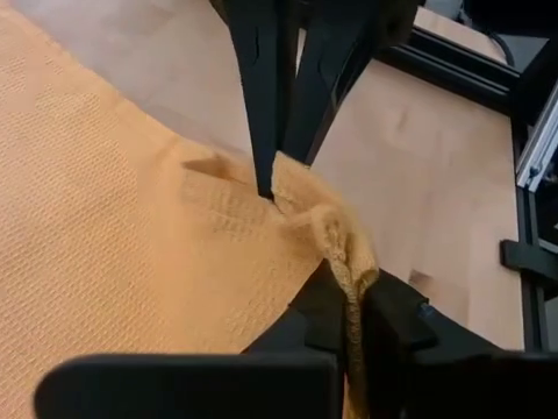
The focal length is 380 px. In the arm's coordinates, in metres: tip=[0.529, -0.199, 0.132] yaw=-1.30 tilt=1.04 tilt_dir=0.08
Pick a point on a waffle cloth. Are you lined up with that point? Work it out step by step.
Waffle cloth: at (116, 249)
Going straight down, the gripper lands at: (342, 278)
Gap right in the image ≈ -0.093 m
Gap up in the image ≈ 0.069 m
Image right, in the arm's axes = (cos(yaw), sin(yaw)) = (cos(-1.30), sin(-1.30)) = (0.267, -0.964)
Image up, in the arm's axes = (-sin(yaw), cos(yaw)) = (0.964, 0.267)
Move = gap right × image right + gap up × image up = -0.093 × (0.267, -0.964) + 0.069 × (0.964, 0.267) = (0.042, 0.108) m
Target = tip + move = (0.529, -0.199) + (0.042, 0.108) = (0.571, -0.091) m
Length of the move = √(0.042² + 0.108²) = 0.116 m
Lined up (within 0.02 m)? 0.116 ≥ 0.02, so no
